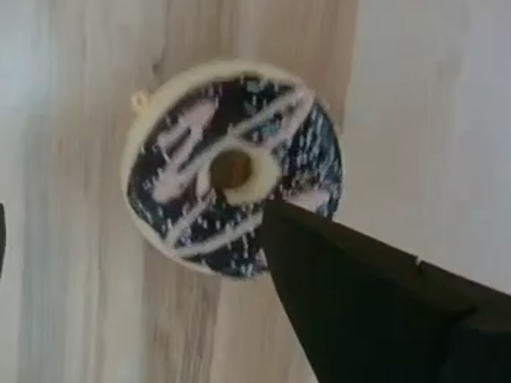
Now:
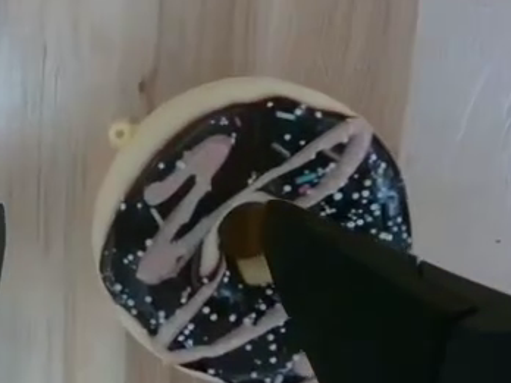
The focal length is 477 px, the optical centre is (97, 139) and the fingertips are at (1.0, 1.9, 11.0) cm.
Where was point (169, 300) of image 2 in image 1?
[174, 211]
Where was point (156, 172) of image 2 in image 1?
[164, 125]
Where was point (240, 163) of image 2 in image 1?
[222, 119]
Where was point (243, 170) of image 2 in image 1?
[223, 123]
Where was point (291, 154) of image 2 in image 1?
[256, 112]
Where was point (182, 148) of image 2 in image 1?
[182, 109]
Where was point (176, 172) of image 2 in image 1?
[178, 125]
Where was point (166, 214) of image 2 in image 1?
[171, 154]
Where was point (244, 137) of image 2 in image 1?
[224, 101]
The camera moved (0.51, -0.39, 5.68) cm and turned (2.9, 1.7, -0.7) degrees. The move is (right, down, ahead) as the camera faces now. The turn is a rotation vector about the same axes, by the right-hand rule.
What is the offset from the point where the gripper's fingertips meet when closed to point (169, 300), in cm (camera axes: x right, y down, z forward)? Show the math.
Match in image 1: (174, 211)
Lens distortion: small
Without the rotation = (174, 211) rotated by (-2.9, -1.7, 0.7) degrees = (159, 236)
Disparity in y = 236 - 300 = -64 px
Pixels from centre = 236 - 139 = 97 px
Depth = (focal length * move down - pixels from centre * move ahead) / disparity = (477 * (-0.39) - 97 * 5.68) / (-64) = (-186.03 - 550.96) / (-64) = -736.99 / (-64) = 11.5 cm
Right of the camera = (x - centre x) * depth / focal length = (169 - 97) * 11.5 / 477 = 1.7 cm
Down from the camera = (y - centre y) * depth / focal length = (300 - 139) * 11.5 / 477 = 3.9 cm
Offset = (right, down, depth) - fingertips = (1.7, 3.9, 11.5) - (1.0, 1.9, 11.0) = (0.7, 2.0, 0.5) cm
Between the fingers? no
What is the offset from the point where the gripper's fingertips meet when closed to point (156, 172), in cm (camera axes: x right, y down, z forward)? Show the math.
Match in image 1: (164, 125)
Lens distortion: small
Without the rotation = (164, 125) rotated by (-2.9, -1.7, 0.7) degrees = (150, 150)
Disparity in y = 150 - 172 = -22 px
Pixels from centre = 150 - 139 = 11 px
Depth = (focal length * move down - pixels from centre * move ahead) / disparity = (477 * (-0.39) - 11 * 5.68) / (-22) = (-186.03 - 62.48) / (-22) = -248.51 / (-22) = 11.3 cm
Right of the camera = (x - centre x) * depth / focal length = (156 - 97) * 11.3 / 477 = 1.4 cm
Down from the camera = (y - centre y) * depth / focal length = (172 - 139) * 11.3 / 477 = 0.8 cm
Offset = (right, down, depth) - fingertips = (1.4, 0.8, 11.3) - (1.0, 1.9, 11.0) = (0.4, -1.1, 0.3) cm
Between the fingers? maybe
